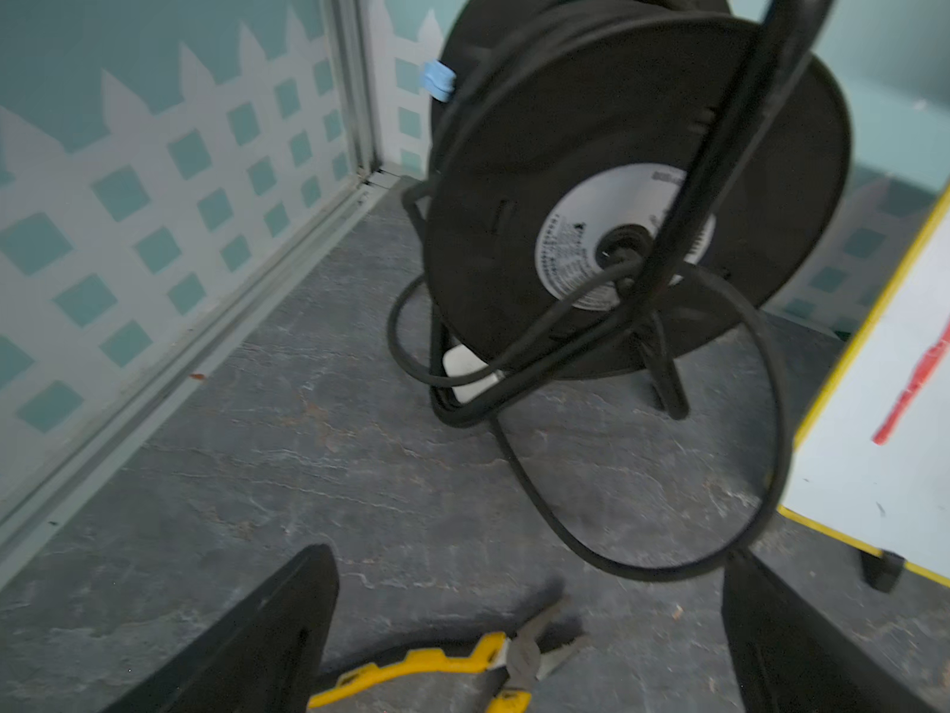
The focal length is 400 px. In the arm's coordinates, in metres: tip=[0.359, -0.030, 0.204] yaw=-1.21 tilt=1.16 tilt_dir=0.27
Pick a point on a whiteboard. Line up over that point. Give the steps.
Whiteboard: pixel (941, 458)
Spot straight below the gripper: (464, 643)
Offset right in the picture ≈ 0.314 m
Offset up in the picture ≈ 0.094 m
Picture right, in the arm's axes = (cos(yaw), sin(yaw)) = (cos(-1.21), sin(-1.21)) = (0.353, -0.936)
Picture up, in the arm's axes = (-sin(yaw), cos(yaw)) = (0.936, 0.353)
Move = offset right · picture right + offset up · picture up = 0.314 · (0.353, -0.936) + 0.094 · (0.936, 0.353) = (0.199, -0.261) m
Goal = tip + move = (0.359, -0.030) + (0.199, -0.261) = (0.558, -0.291) m
Distance to move = √(0.199² + (-0.261)²) = 0.328 m
Lined up to begin with (within 0.02 m)? 0.328 ≥ 0.02, so no
